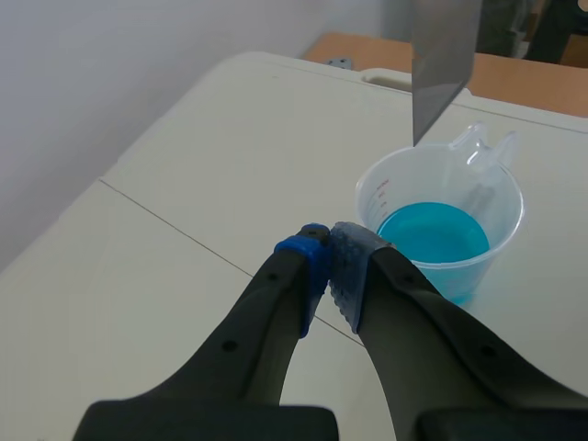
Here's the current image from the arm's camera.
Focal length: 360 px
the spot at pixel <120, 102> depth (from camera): 22.2 inches
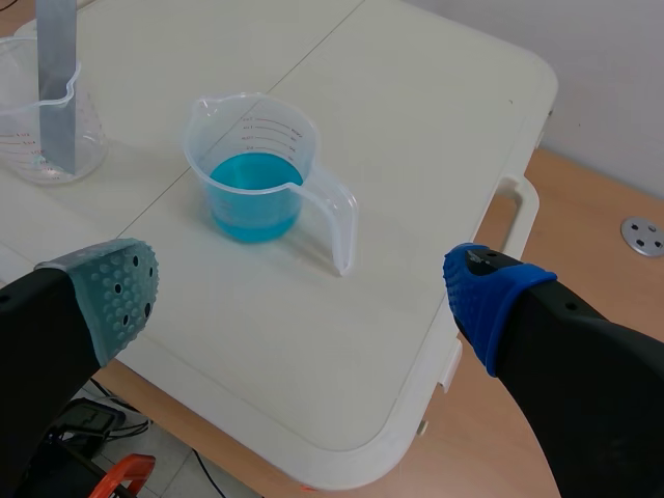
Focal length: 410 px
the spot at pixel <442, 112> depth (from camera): 17.0 inches
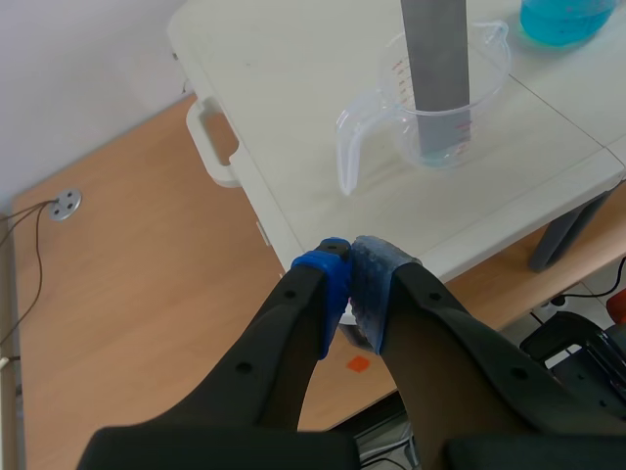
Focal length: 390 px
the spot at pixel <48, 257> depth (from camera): 27.4 inches
